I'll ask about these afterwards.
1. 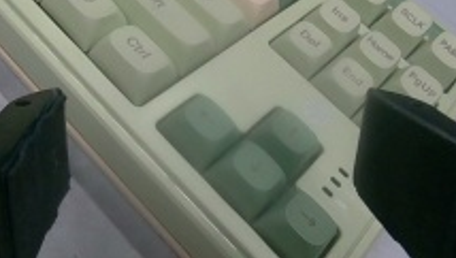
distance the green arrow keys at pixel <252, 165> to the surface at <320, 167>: 2.8cm
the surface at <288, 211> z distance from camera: 12.5cm
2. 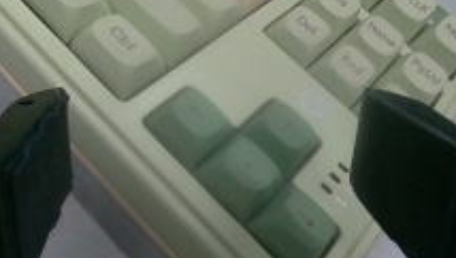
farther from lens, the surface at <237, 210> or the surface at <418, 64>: the surface at <418, 64>
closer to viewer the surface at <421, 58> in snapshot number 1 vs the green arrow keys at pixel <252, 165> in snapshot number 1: the green arrow keys at pixel <252, 165> in snapshot number 1
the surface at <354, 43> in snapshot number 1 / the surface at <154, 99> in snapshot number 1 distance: 8.1cm
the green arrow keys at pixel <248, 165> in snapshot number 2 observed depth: 11.9cm
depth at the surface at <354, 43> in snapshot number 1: 17.4cm
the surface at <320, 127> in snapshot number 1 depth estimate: 15.5cm
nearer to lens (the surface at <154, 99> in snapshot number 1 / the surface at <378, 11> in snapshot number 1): the surface at <154, 99> in snapshot number 1
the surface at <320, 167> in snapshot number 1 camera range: 14.6cm
